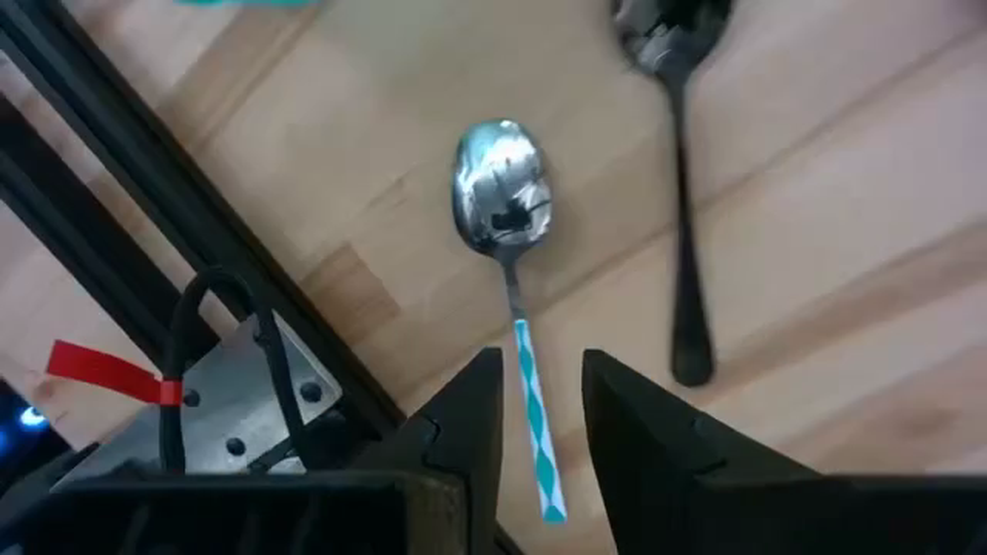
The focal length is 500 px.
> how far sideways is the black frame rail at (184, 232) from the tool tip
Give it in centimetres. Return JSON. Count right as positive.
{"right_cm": -13.8}
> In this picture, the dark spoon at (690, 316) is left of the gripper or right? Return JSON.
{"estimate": "right"}
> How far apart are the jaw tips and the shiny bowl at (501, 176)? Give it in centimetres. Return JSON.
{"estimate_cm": 9.3}
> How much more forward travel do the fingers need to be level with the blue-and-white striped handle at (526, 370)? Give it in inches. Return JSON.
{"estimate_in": 3.4}
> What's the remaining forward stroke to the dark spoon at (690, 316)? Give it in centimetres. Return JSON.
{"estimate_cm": 8.1}
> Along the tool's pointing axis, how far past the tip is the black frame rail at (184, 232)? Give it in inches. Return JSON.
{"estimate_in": 3.9}
